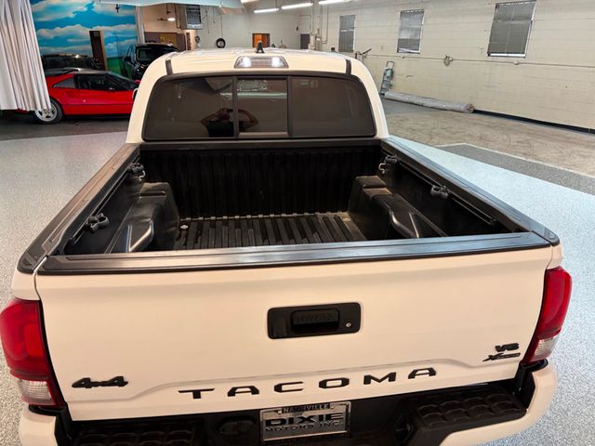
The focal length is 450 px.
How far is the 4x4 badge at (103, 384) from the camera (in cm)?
132.5
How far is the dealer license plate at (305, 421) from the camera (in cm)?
153.3
